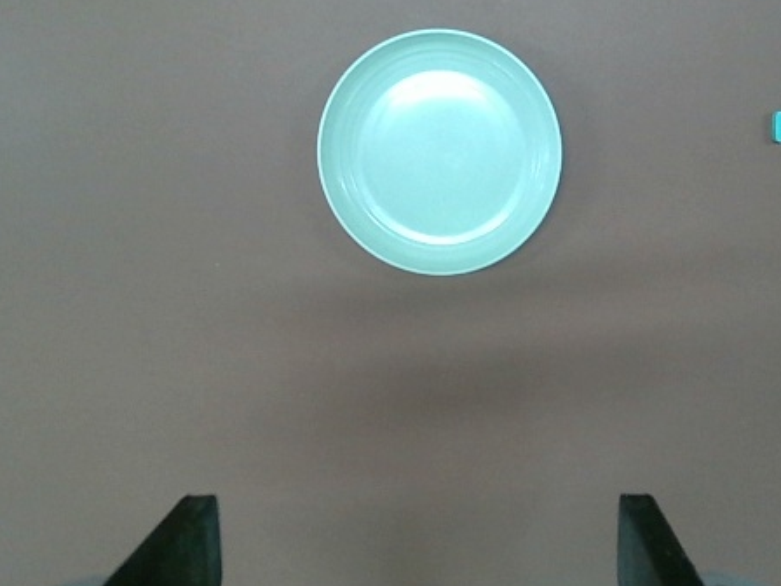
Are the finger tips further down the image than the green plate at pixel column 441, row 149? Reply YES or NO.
YES.
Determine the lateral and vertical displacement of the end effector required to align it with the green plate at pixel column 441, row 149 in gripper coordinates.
0.9 cm left and 11.3 cm up.
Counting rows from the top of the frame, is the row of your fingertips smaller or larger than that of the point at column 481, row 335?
Larger.
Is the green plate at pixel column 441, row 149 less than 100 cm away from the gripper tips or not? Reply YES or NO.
YES.
